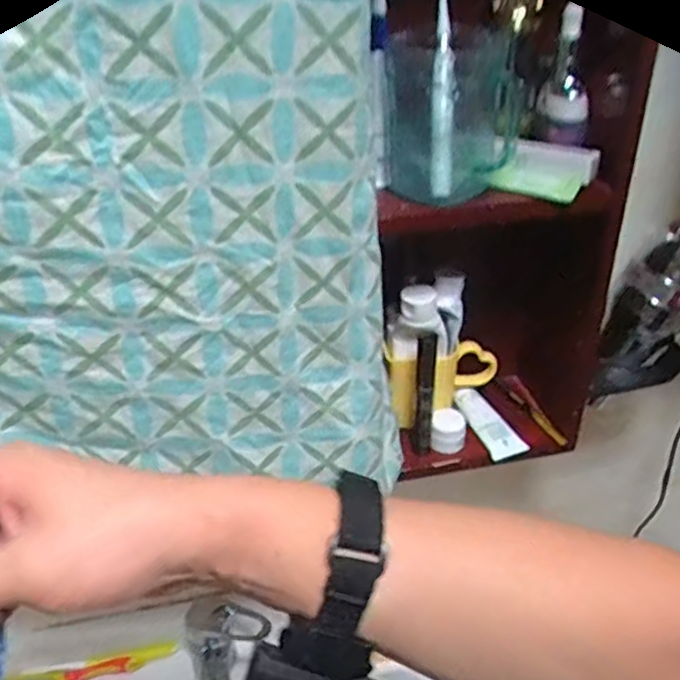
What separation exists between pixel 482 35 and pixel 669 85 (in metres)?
0.176

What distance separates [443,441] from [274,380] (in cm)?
24.7

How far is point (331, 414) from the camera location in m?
0.510

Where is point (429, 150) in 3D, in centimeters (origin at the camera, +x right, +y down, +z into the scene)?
(6.9, -14.5, 52.6)

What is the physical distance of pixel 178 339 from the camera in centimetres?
45.8

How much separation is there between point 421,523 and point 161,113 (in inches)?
10.33

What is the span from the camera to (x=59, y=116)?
0.380 metres

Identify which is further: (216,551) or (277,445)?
(277,445)

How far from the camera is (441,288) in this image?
0.641 m

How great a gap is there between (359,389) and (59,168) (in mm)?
250

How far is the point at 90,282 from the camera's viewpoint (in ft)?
1.410

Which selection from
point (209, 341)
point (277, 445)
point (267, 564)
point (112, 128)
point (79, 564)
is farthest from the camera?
point (277, 445)

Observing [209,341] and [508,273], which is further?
[508,273]

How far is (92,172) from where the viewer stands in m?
0.396

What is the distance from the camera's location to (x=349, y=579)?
0.314m

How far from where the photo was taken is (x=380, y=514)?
324mm

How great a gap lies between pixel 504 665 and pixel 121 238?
31.5cm

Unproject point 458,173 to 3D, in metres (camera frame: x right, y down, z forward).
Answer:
(0.093, -0.131, 0.537)

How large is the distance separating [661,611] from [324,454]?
0.269 meters

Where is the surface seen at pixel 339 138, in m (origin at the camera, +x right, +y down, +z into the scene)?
(0.000, -0.122, 0.414)

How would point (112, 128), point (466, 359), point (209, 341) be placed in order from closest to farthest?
point (112, 128), point (209, 341), point (466, 359)

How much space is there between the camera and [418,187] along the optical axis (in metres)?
0.537

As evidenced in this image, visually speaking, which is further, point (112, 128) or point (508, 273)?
point (508, 273)
